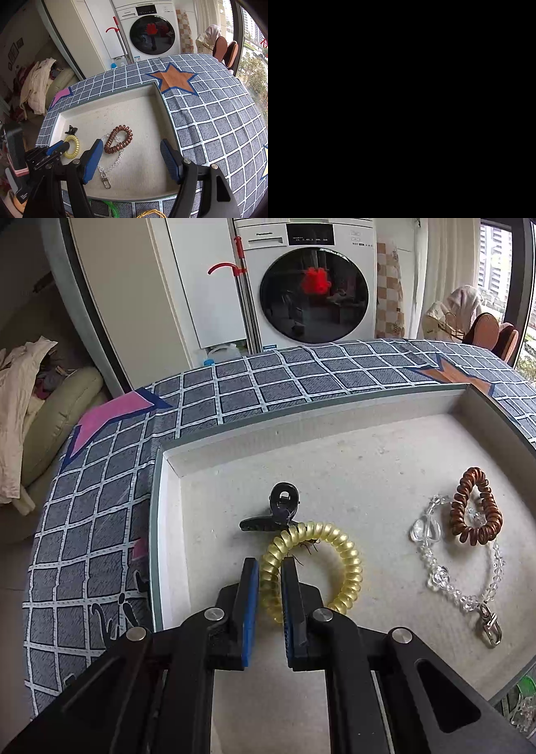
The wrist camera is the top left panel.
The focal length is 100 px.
How far is the metal clasp at x=105, y=180 from me, looking through this camera, in centimetres? 15.1
Looking at this photo, is the surface at x=47, y=138 or the surface at x=122, y=155 farther from where the picture was taken? surface at x=47, y=138
If I'm looking through this camera, how far away is the orange star at x=174, y=79, in centimetres? 25.3
